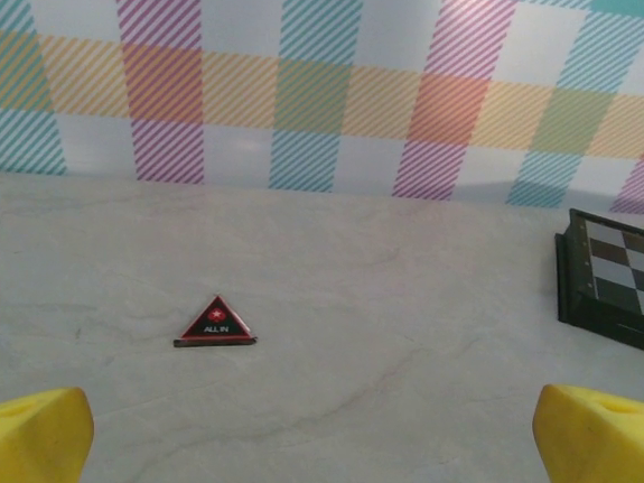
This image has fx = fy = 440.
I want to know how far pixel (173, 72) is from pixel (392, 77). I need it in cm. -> 26.0 centimetres.
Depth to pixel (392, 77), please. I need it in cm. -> 53.5 centimetres.
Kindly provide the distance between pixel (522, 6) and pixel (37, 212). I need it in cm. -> 59.7 centimetres.
